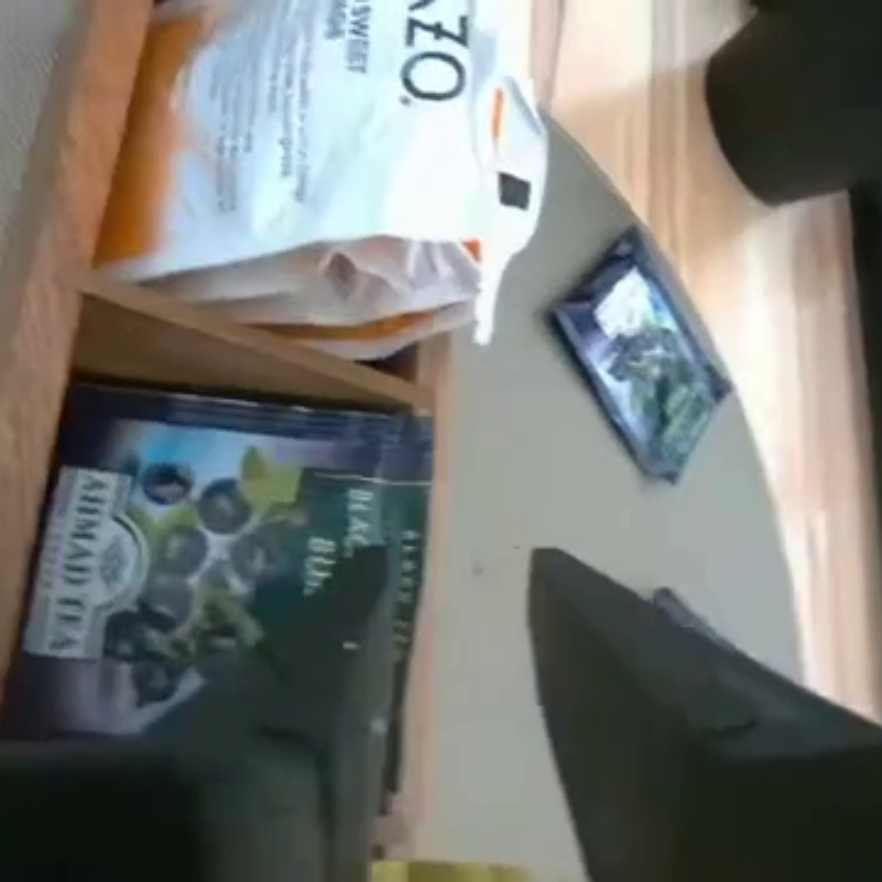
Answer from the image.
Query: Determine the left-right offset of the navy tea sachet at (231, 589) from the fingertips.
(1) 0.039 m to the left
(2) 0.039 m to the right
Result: (1) 0.039 m to the left
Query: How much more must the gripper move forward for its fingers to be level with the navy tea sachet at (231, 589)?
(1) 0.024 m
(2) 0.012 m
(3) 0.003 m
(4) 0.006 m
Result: (1) 0.024 m
